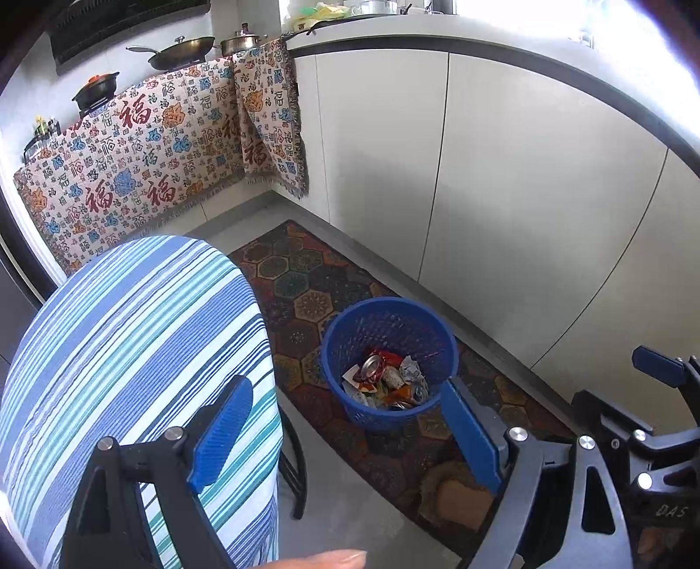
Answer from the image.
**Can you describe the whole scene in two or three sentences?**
This is a kitchen with pale cabinets along one side and pans standing on a counter draped with patterned fabric. A basket holding rubbish stands on a hexagon-patterned rug, next to a rounded surface covered in striped cloth. Black gripper parts with blue pads reach in from the lower part of the view.

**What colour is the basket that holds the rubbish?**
Dark blue

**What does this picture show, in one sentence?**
It shows a kitchen seen from above, with a waste basket on a patterned rug between a cloth-covered table and a row of cabinets.

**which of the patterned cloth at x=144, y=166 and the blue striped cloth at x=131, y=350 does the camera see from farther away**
The patterned cloth.

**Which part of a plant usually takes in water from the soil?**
The roots usually take in water from the soil.

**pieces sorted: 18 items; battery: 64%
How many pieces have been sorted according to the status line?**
18 items

